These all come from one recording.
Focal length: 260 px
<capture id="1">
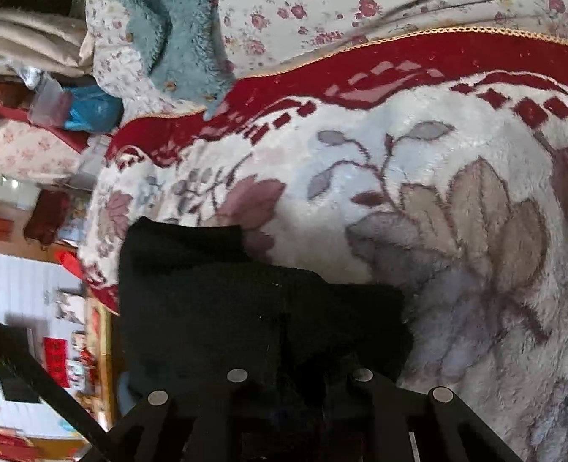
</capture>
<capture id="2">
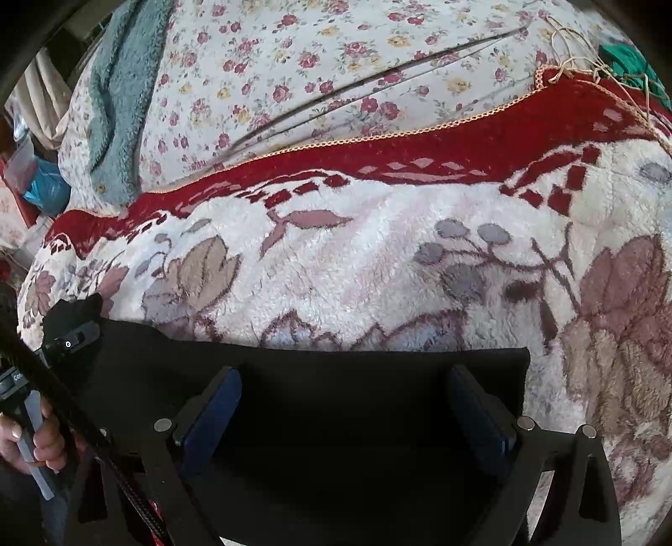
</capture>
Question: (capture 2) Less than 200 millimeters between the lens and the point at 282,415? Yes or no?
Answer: yes

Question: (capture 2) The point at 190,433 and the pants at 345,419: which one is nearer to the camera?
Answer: The point at 190,433 is closest.

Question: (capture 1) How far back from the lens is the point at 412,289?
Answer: That's 126 millimeters.

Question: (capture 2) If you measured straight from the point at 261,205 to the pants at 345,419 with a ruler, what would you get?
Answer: Close to 198 millimeters.

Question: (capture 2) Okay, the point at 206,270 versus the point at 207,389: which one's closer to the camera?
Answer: The point at 207,389.

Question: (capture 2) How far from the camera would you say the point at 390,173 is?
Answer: Roughly 220 millimeters from the viewpoint.

